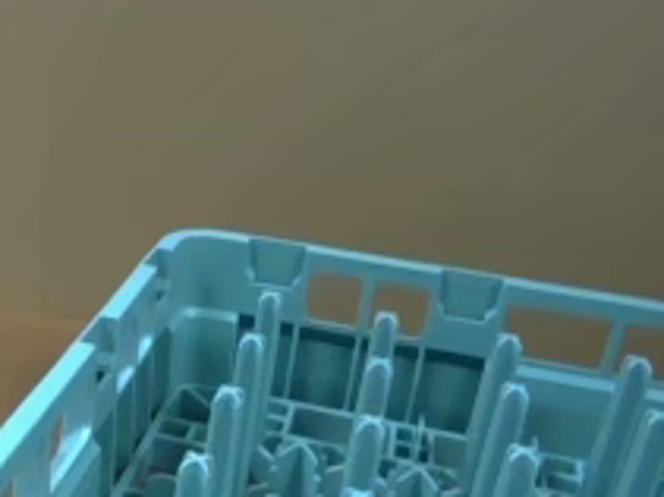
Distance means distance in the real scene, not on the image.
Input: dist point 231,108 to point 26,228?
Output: 15.1 centimetres.
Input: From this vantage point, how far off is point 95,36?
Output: 58.8 centimetres.
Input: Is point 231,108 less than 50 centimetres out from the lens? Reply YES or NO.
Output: NO.
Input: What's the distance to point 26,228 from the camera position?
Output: 62.7 centimetres.
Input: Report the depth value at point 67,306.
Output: 64.0 centimetres.
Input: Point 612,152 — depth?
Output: 59.6 centimetres.
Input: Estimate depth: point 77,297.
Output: 63.9 centimetres.
